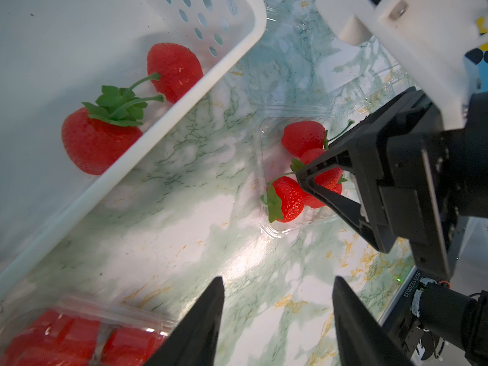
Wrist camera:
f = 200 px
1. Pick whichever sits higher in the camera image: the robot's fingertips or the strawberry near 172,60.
The strawberry near 172,60.
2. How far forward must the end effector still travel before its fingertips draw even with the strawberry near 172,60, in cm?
10.0 cm.
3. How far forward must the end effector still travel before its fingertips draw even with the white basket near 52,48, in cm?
9.2 cm.
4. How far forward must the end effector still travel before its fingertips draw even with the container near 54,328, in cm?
0.6 cm.
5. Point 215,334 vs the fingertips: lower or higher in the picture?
Lower.
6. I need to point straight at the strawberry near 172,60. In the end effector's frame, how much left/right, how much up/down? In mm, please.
Left: 72 mm, up: 89 mm.
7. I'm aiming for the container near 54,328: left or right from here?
Left.
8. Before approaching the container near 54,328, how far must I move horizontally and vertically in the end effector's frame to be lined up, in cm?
Left: 12.8 cm, down: 4.2 cm.
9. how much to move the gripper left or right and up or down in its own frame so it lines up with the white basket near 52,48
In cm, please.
Left: 14.6 cm, up: 9.5 cm.
